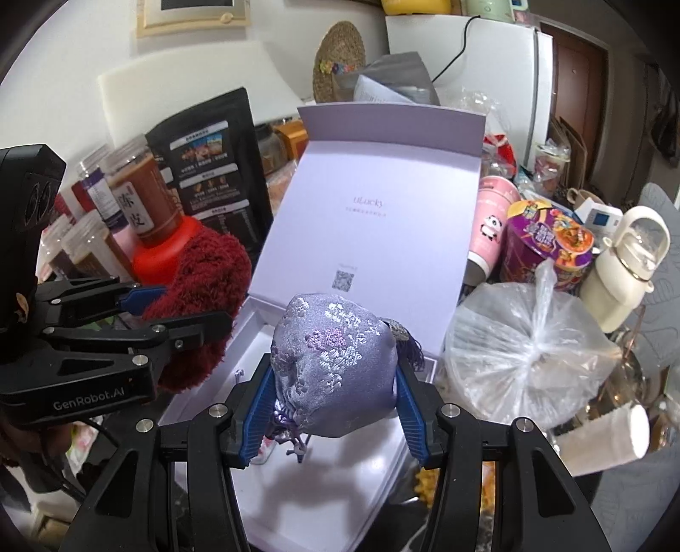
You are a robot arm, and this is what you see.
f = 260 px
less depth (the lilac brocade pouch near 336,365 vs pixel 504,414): lilac brocade pouch near 336,365
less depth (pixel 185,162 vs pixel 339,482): pixel 339,482
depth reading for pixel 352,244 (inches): 10.3
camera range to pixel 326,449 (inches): 8.8
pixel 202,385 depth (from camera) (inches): 9.9
